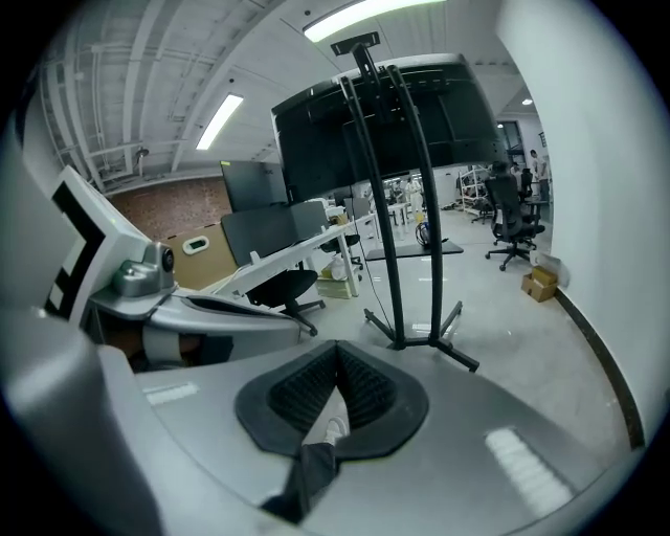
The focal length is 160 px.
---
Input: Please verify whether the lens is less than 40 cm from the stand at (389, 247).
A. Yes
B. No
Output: B
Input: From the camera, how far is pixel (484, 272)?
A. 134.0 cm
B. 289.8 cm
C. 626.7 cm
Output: A
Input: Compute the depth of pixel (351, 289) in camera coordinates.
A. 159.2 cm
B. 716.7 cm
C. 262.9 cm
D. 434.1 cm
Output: A
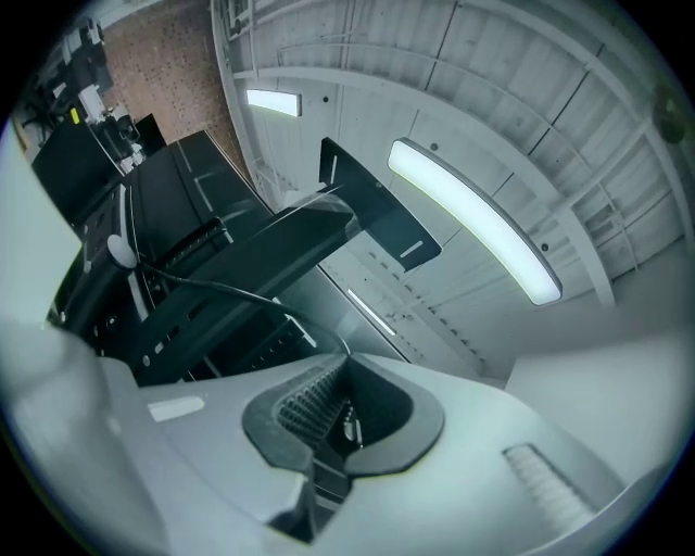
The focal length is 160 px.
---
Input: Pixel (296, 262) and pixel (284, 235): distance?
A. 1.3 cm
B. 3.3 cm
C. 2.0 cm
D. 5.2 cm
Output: B
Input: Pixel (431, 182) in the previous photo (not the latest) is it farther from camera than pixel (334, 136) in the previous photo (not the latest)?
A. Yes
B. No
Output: B
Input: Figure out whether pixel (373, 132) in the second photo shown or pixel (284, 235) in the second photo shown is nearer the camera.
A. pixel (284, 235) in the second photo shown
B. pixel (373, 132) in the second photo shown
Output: A
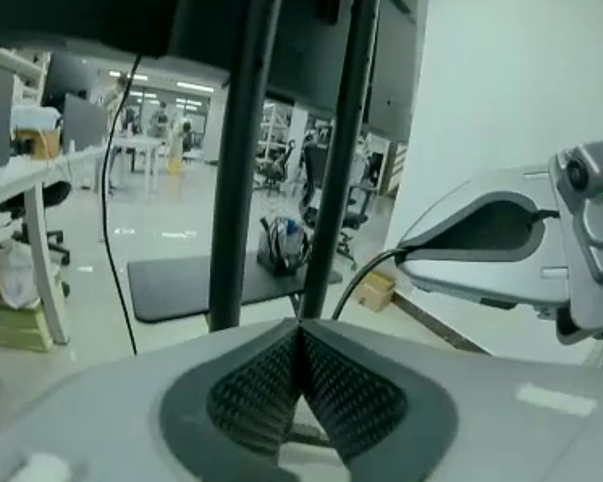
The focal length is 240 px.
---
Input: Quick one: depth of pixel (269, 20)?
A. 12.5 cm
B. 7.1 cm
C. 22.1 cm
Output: C
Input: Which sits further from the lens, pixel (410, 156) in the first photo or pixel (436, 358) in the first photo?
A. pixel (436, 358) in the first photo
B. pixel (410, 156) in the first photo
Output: A
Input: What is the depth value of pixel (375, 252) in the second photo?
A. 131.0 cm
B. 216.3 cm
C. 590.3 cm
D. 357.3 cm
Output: B
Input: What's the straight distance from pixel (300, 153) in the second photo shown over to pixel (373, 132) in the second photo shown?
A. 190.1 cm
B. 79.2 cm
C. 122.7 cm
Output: C
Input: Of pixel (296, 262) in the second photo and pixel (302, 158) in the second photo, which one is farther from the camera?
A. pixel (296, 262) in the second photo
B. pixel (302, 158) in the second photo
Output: B
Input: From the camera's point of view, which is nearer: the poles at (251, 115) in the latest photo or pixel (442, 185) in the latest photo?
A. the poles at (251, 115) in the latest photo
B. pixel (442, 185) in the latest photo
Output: A
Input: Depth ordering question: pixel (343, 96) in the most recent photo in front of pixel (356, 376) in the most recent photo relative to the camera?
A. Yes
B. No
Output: B
